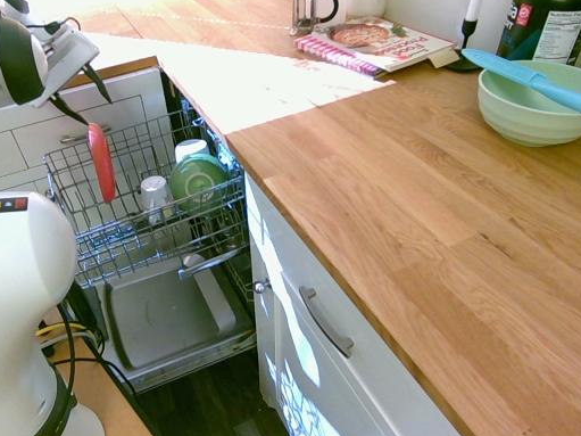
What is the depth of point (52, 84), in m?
0.977
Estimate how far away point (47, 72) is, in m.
0.974
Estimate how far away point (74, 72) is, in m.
0.975
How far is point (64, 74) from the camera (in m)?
0.974
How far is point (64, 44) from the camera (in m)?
0.962
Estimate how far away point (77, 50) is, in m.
0.966
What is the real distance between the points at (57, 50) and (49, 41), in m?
0.025
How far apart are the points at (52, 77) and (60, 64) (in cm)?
3.5
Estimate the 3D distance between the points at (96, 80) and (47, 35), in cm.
13.1
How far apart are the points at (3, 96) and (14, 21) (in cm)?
9.4
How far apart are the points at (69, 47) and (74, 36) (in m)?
0.025
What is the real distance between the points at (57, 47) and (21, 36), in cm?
45.0
